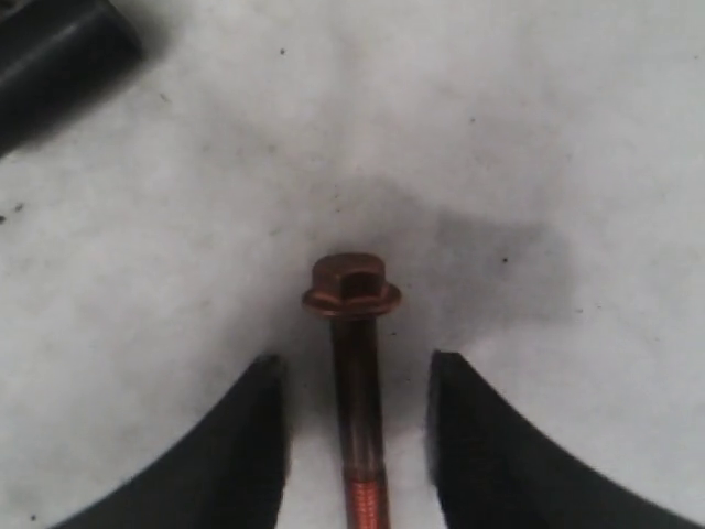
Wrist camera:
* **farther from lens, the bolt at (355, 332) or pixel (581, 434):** pixel (581, 434)
